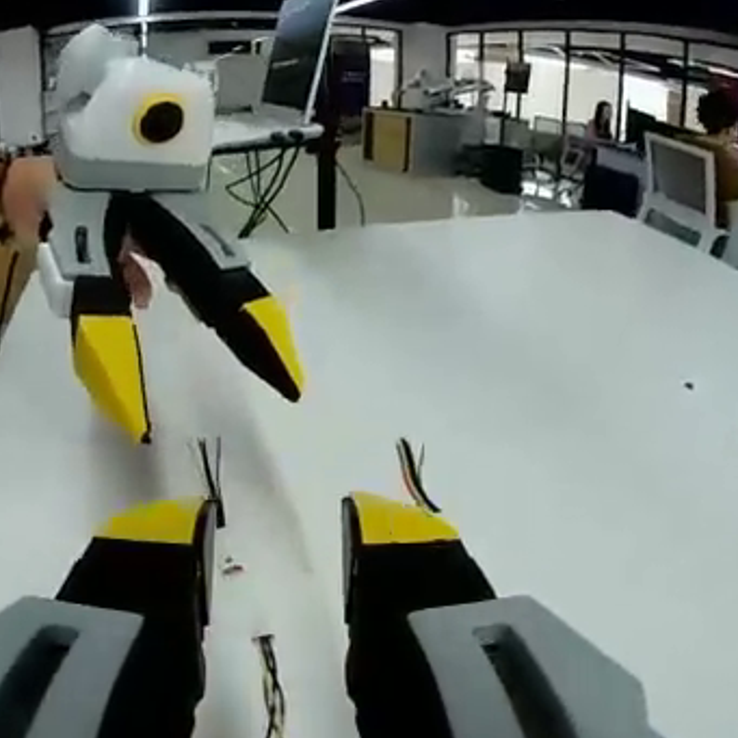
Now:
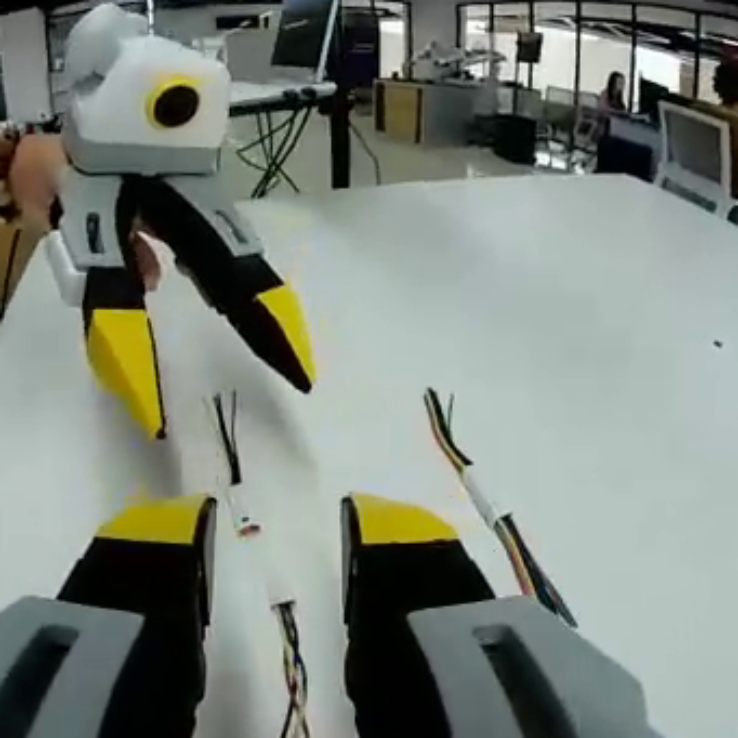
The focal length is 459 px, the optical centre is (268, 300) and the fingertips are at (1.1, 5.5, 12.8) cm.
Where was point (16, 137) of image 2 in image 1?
[7, 160]
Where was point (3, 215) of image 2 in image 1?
out of view
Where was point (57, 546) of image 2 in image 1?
[51, 569]
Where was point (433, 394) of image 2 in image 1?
[406, 444]
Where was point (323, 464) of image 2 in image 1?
[302, 507]
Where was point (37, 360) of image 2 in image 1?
[32, 390]
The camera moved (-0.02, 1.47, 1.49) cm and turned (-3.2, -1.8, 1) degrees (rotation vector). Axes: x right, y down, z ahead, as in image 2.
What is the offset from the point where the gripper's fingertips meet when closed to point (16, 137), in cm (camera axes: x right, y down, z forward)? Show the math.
In image 1: (7, 160)
Lens distortion: too large to triangulate
Depth by eye ≈ 23.3 cm
Right of the camera ≈ -15.2 cm
Down from the camera ≈ -9.8 cm
From the fingertips = (right, down, depth) − fingertips = (-15.2, -9.8, 23.3) − (1.1, 5.5, 12.8) = (-16.3, -15.3, 10.5) cm
Is that point where the fingertips would close? no
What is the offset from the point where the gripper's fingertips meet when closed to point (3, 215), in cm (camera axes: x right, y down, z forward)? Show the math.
In image 1: out of view, so can't triangulate
Depth by eye ≈ 24.8 cm
Right of the camera ≈ -16.5 cm
Down from the camera ≈ -5.3 cm
From the fingertips = (right, down, depth) − fingertips = (-16.5, -5.3, 24.8) − (1.1, 5.5, 12.8) = (-17.6, -10.8, 12.0) cm
Is that point where the fingertips would close? no
